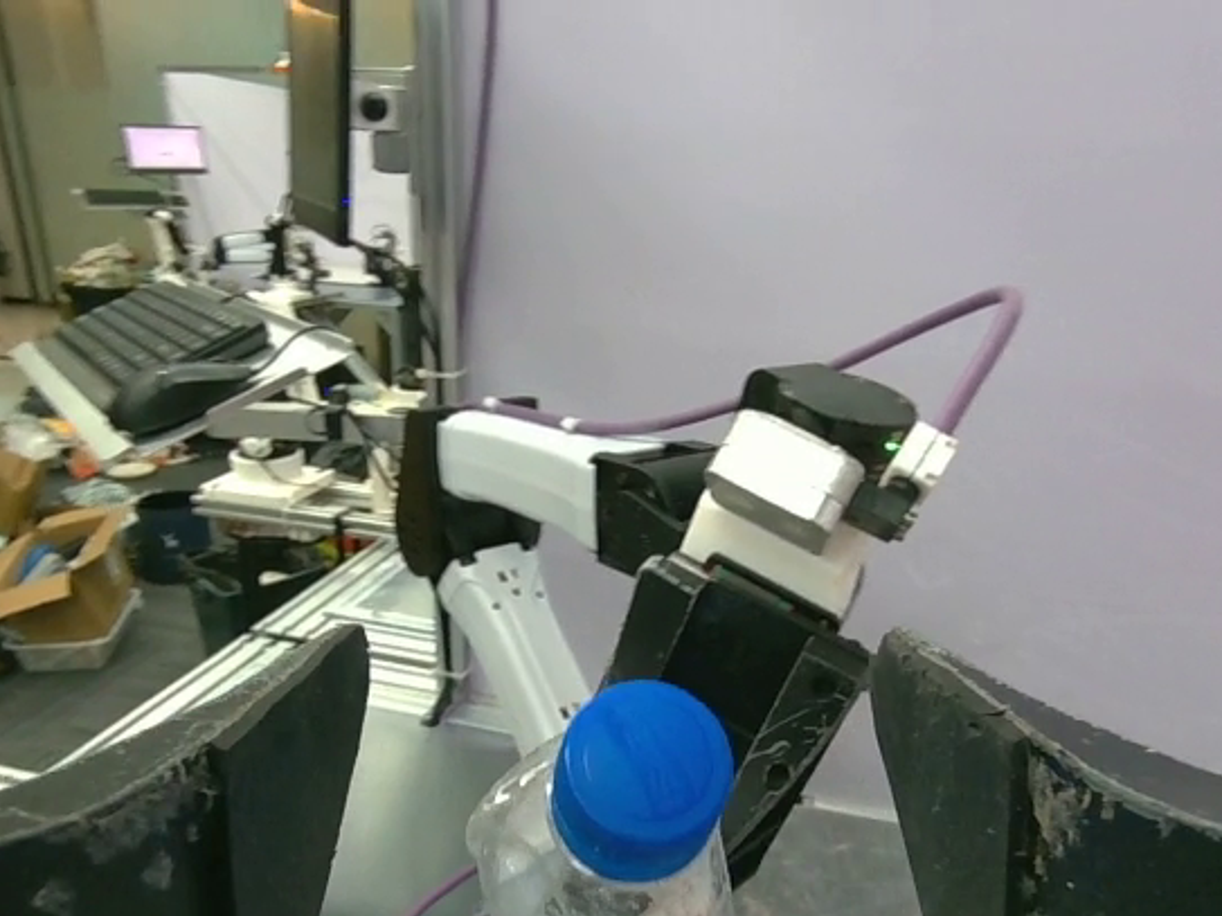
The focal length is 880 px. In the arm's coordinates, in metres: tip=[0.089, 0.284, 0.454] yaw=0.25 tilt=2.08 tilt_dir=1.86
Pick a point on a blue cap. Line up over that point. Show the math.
Blue cap: at (642, 786)
Where the gripper would land: (613, 718)
Offset right in the image ≈ 0.005 m
Offset up in the image ≈ -0.012 m
Image right, in the arm's axes = (cos(yaw), sin(yaw)) = (cos(0.25), sin(0.25)) = (0.969, 0.247)
Image up, in the arm's axes = (-sin(yaw), cos(yaw)) = (-0.247, 0.969)
Move = offset right × image right + offset up × image up = 0.005 × (0.969, 0.247) + (-0.012) × (-0.247, 0.969) = (0.008, -0.010) m
Target = tip + move = (0.089, 0.284) + (0.008, -0.010) = (0.097, 0.274) m
Length of the move = √(0.008² + (-0.010)²) = 0.013 m
Lined up to begin with (within 0.02 m)? 0.013 < 0.02, so yes
